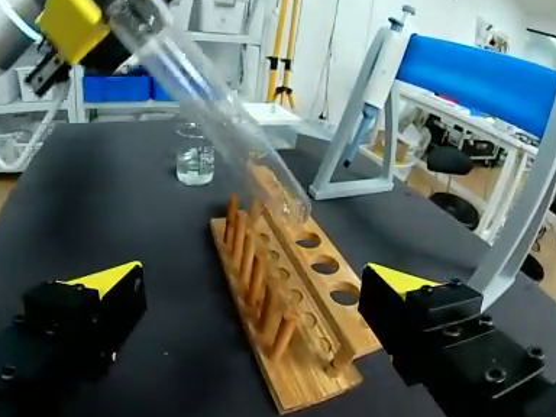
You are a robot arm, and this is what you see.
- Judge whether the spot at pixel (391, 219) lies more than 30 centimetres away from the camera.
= Yes
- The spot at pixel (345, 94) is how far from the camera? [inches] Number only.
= 108.1
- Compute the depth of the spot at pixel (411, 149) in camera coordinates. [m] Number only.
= 2.577
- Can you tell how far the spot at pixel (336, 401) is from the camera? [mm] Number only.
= 205
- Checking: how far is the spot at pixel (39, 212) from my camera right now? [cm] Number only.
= 32.4
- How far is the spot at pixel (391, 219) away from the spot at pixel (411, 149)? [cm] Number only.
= 243.5
